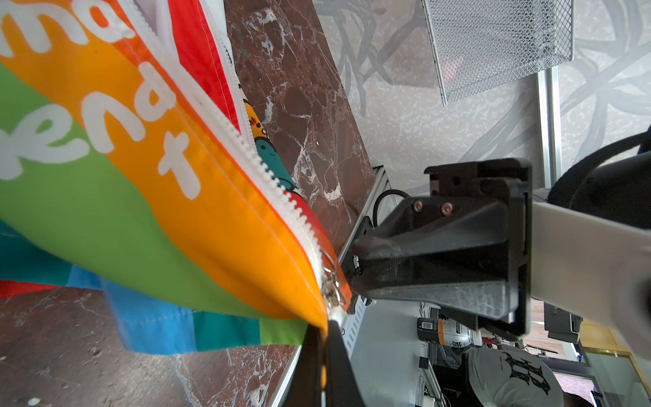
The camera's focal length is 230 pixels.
What is the distance between the camera and pixel (392, 101)? In cm, please. 58.7
distance camera pixel (97, 129)
In cm, please. 8.9
How much more distant from the viewpoint is pixel (512, 115) than pixel (328, 367)? In cm, please. 43.3
